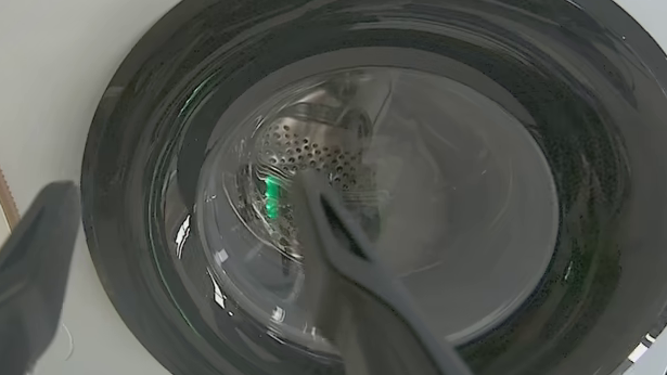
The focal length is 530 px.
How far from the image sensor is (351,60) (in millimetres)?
385

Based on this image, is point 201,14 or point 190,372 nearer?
point 201,14

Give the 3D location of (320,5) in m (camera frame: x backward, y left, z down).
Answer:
(-0.339, 0.007, -0.115)

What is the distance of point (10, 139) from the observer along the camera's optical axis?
42.7cm

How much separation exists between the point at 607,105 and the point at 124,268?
38.1 cm

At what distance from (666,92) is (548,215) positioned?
0.422 ft

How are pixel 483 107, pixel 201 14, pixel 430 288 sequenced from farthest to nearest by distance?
pixel 430 288
pixel 483 107
pixel 201 14

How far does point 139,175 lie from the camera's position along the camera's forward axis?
408 mm

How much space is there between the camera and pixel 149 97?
368 mm

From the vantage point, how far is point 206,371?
0.525 metres

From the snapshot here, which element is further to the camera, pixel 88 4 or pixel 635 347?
pixel 635 347

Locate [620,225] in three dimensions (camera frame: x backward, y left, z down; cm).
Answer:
(-43.6, -19.5, 2.4)

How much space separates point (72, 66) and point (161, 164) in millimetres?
106

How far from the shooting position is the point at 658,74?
36.1 cm

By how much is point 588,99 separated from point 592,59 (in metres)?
0.031

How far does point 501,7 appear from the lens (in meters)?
0.342

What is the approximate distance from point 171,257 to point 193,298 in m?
0.050

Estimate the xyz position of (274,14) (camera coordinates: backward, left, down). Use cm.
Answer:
(-33.9, 3.6, -11.1)

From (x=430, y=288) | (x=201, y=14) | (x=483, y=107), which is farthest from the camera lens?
(x=430, y=288)

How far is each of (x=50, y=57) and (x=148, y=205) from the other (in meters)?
0.144

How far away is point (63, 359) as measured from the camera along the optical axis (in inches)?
24.02

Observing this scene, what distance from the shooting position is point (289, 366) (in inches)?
21.17

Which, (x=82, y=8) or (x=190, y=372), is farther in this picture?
(x=190, y=372)
